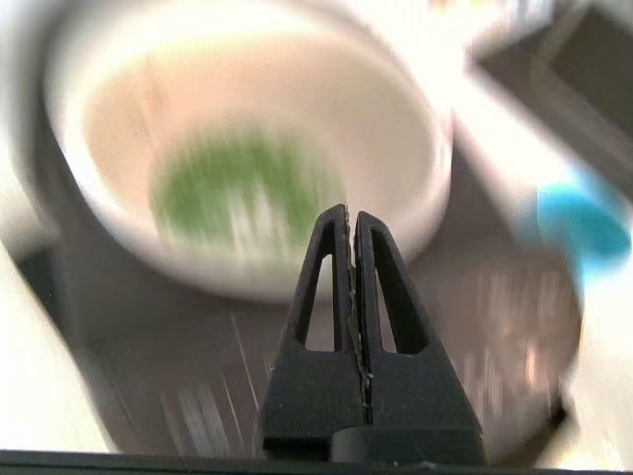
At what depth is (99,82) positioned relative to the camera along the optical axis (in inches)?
10.97

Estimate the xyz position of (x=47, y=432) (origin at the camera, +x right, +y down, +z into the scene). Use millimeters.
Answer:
(-205, 148, 315)

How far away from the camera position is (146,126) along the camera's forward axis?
0.327 metres

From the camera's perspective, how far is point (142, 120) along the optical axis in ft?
1.053

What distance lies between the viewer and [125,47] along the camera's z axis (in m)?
0.288

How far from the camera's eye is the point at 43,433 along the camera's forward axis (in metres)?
0.315

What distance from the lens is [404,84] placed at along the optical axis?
0.303 metres

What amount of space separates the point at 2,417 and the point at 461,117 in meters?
0.606

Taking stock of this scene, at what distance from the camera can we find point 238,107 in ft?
1.206

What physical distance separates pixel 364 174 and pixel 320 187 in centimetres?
4.4

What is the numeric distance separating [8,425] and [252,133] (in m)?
0.301

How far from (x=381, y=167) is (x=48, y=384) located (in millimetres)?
316

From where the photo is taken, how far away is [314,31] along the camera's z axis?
0.321 meters

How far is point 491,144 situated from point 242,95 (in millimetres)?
377

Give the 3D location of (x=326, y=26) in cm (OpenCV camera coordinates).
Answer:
(0.7, -15.5, 31.7)

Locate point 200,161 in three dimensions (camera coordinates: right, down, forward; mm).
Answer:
(-100, -66, 367)

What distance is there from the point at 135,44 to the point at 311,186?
17.2 centimetres

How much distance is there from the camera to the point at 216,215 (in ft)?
1.176
